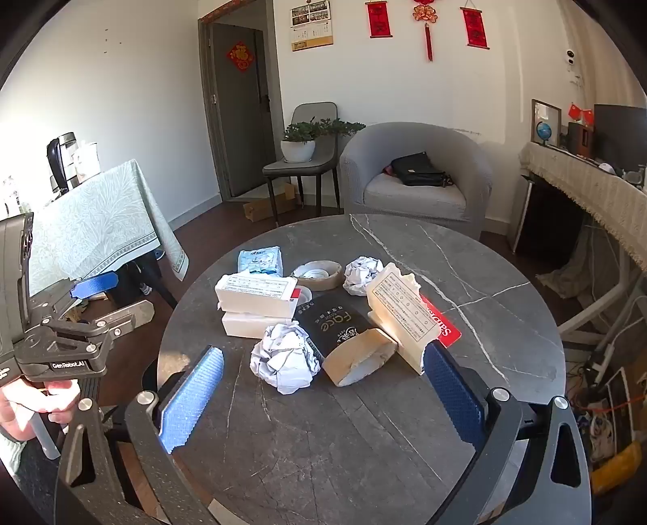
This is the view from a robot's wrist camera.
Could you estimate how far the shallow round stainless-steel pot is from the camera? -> I'd need a view that shows the shallow round stainless-steel pot, and this one doesn't.
Point to a blue tissue pack, then give the depth in millimeters. -> column 260, row 261, 319 mm
Point to the tipped black-sleeved paper cup, then give the depth in millimeters. -> column 348, row 343, 185 mm
How far away does the grey armchair sit from the point where this was shot? -> 1002 mm.
Which is nearer in depth, the spot at pixel column 214, row 177 or the spot at pixel column 183, row 322? -> The spot at pixel column 183, row 322.
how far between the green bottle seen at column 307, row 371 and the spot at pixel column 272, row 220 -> I don't see a green bottle.
Could you tell me how far apart the spot at pixel column 454, row 441 and the spot at pixel column 477, row 337 really are? -> 114 mm.
